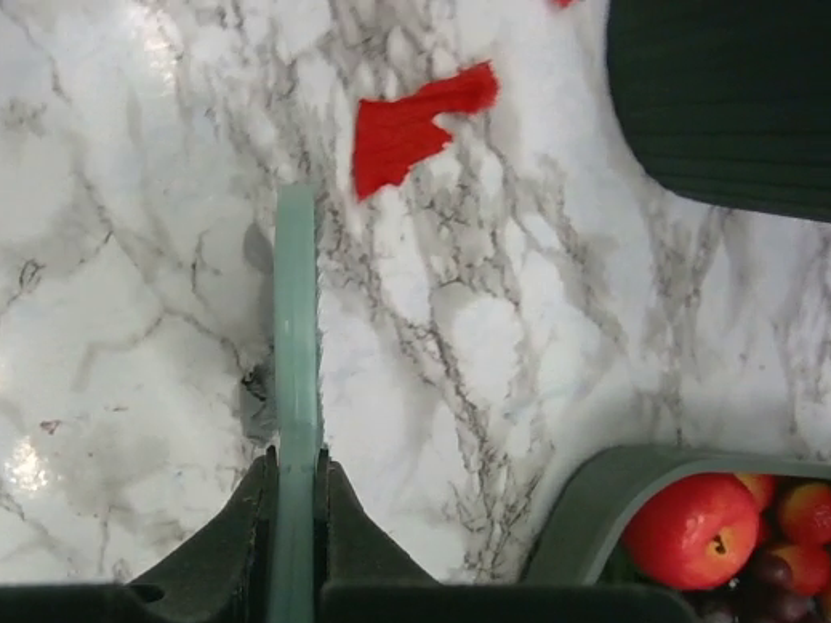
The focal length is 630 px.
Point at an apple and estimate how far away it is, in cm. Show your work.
Location: (692, 537)
Endpoints: (652, 577), (744, 485)
Size in pixels = sqrt((744 - 652)^2 + (577 - 485)^2) = 130 px
Real size: about 7.4 cm
Distance from the camera = focal length * real size / size in pixels = 630 * 7.4 / 130 = 35.9 cm
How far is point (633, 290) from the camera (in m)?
0.36
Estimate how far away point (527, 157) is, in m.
0.32
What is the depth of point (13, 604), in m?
0.03
